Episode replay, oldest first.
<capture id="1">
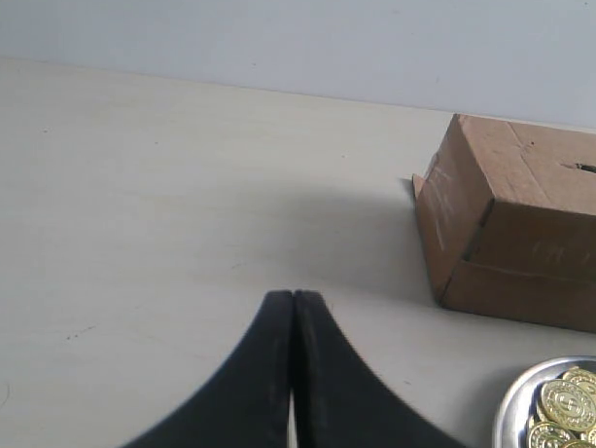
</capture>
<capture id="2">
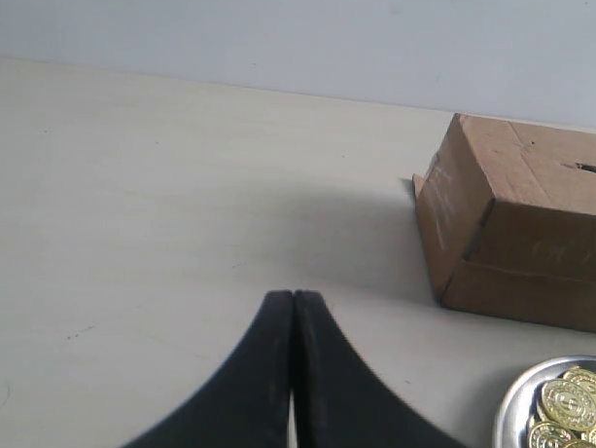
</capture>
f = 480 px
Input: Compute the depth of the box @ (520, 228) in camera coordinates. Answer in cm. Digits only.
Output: 32.1
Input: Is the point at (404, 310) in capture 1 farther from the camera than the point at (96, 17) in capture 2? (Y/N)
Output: N
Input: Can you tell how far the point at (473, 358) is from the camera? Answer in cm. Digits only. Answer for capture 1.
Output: 34.2
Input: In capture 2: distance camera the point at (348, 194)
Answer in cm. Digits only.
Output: 47.9
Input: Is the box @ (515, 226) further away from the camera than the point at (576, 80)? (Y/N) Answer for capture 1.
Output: N
